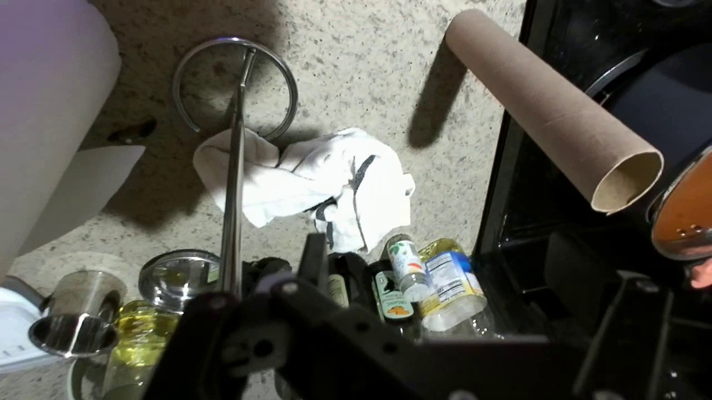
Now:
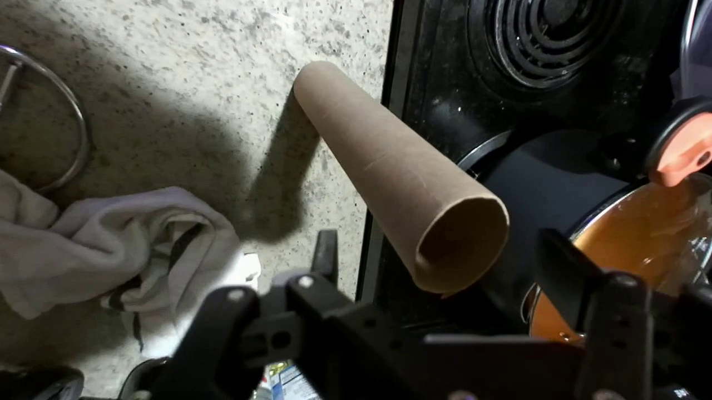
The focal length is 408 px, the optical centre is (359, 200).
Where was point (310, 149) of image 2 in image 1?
[455, 85]
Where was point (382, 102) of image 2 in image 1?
[521, 37]
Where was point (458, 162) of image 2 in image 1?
[590, 85]
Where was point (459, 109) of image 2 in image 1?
[597, 37]
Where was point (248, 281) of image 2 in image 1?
[407, 195]
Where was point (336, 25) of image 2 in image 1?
out of view
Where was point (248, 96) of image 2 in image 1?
[409, 49]
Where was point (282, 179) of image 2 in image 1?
[432, 113]
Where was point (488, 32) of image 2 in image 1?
out of view
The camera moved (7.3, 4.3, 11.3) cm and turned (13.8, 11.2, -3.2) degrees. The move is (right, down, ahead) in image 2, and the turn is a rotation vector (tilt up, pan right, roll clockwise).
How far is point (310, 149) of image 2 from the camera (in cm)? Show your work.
Match in image 1: (455, 85)
Lens distortion: small
With the camera's turn undone = (455, 85) rotated by (-13.8, -11.2, 3.2) degrees = (375, 191)
Shift in x = 375 - 310 = 65 px
Pixels from centre = 375 - 359 = 16 px
Depth = (focal length · move right - pixels from centre · move ahead) / shift = (408 · 7.3 - 16 · 11.3) / 65 = (2978.4 - 180.8) / 65 = 2797.6 / 65 = 43.0 cm
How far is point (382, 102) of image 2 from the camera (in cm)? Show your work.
Match in image 1: (521, 37)
Lens distortion: small
With the camera's turn undone = (521, 37) rotated by (-13.8, -11.2, 3.2) degrees = (433, 155)
Shift in y = 155 - 102 = 53 px
Pixels from centre = 155 - 200 = -45 px
Depth = (focal length · move down - pixels from centre · move ahead) / shift = (408 · 4.3 - (-45) · 11.3) / 53 = (1754.4 - (-508.5)) / 53 = 2262.9 / 53 = 42.7 cm
